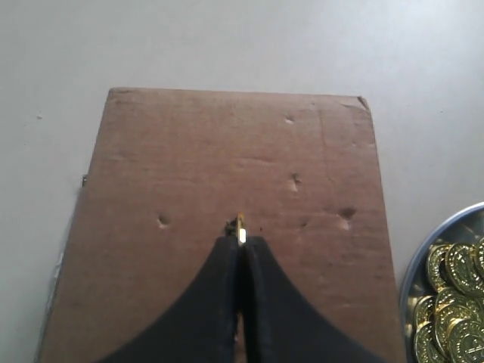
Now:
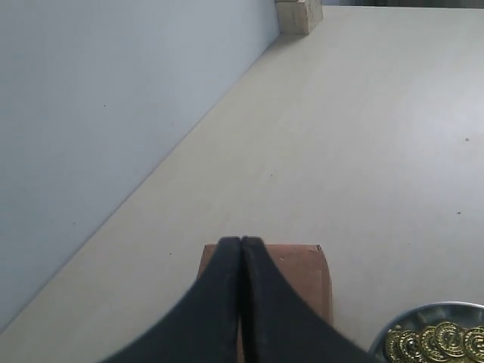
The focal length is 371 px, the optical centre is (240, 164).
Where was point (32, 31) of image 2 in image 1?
out of view
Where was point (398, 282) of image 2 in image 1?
[431, 168]
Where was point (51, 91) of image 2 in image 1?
out of view
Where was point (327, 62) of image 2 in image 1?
out of view
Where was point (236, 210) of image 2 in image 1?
[159, 52]
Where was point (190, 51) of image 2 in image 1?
out of view
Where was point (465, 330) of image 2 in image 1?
out of view
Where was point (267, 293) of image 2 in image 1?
on the gripper
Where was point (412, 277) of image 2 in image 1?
[450, 160]
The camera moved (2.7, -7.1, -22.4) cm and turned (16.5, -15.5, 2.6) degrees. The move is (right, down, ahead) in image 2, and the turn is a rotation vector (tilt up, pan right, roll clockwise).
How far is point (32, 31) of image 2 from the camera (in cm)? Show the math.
In image 1: out of view, so can't triangulate
Depth ~ 46.9 cm
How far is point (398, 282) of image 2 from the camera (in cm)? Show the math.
In image 1: (431, 168)
Lens distortion: small
With the camera's turn undone = (431, 168) rotated by (-16.5, 15.5, -2.6) degrees = (601, 278)
Shift in x = 601 - 398 = 203 px
Pixels from centre = 601 - 240 = 361 px
Depth = (focal length * move right - pixels from centre * move ahead) / shift = (371 * 2.7 - 361 * (-22.4)) / 203 = (1001.7 - (-8086.4)) / 203 = 9088.1 / 203 = 44.8 cm
